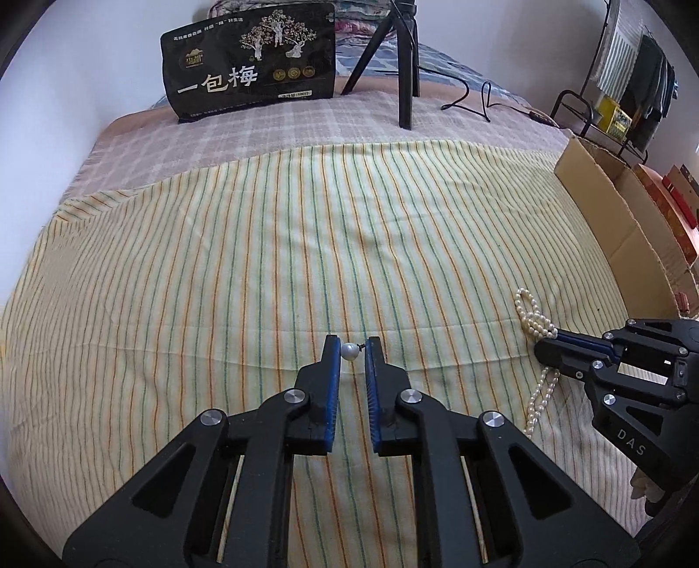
further back: the spot at (463, 77) or the spot at (313, 88) ... spot at (463, 77)
range to the spot at (345, 105) (cm) ... 29.9
camera range gap the spot at (354, 96) over the spot at (487, 397) (cm) ... 20.2
real distance the spot at (313, 88) to the spot at (487, 397) (cm) ... 38.4
less depth (the spot at (208, 397) vs the spot at (519, 78)) ... spot at (208, 397)
the spot at (519, 78) to the spot at (208, 397) dist (cm) ... 218.6
